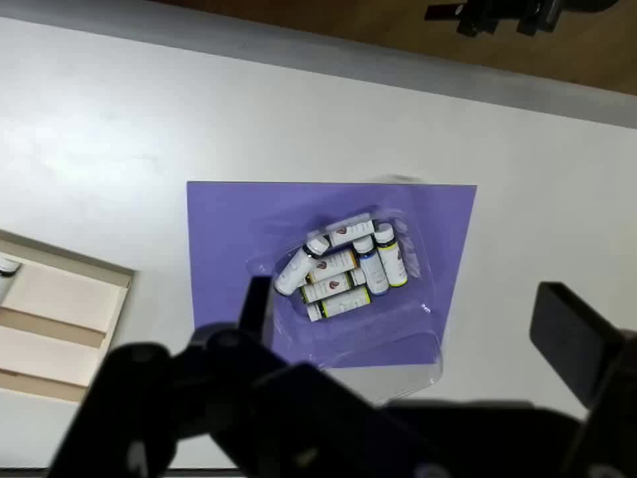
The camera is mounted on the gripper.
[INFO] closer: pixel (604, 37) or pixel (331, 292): pixel (331, 292)
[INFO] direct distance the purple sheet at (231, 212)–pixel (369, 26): 0.991 metres
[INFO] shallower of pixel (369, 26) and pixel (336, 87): pixel (336, 87)
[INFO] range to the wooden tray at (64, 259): 0.523 metres
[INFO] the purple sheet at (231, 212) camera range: 0.536 metres
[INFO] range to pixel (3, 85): 0.445 metres
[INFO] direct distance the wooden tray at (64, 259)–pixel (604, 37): 1.576 metres
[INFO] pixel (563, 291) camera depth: 0.146 metres
